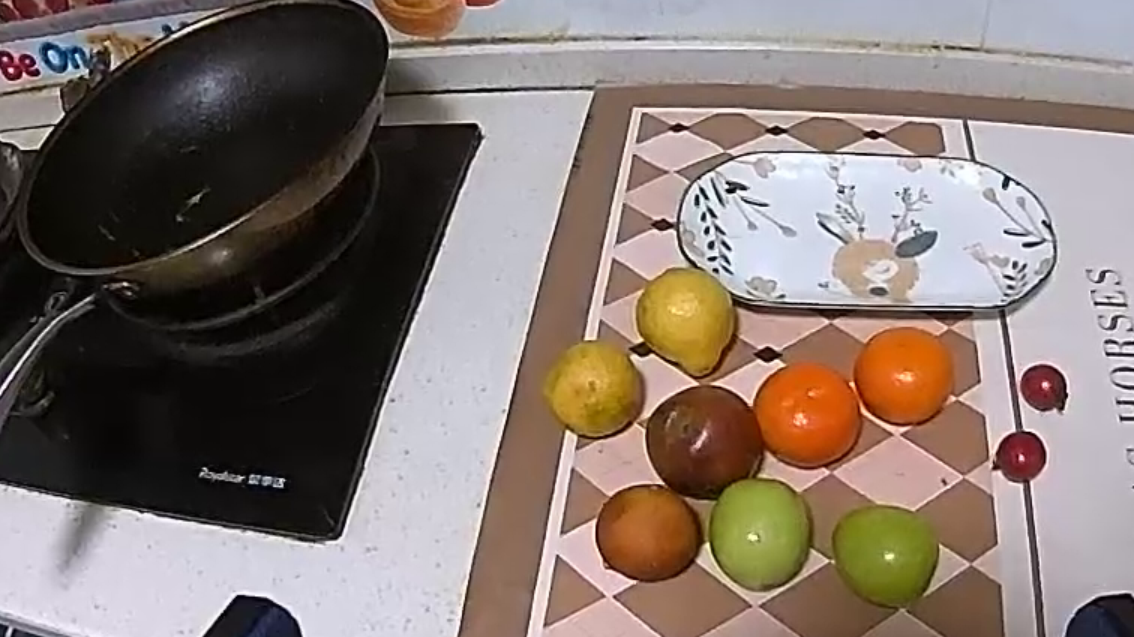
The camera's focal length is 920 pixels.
Measure longest side of the plate. (Unit: meters) Round it.

Approximately 0.28 m.

To pick up the orange at <804, 405>, how wide is it across? (Unit: meters) Round it.

Approximately 0.06 m.

Which of the plate and the orange at <804, 405> is at the greater distance from the camera?

The plate.

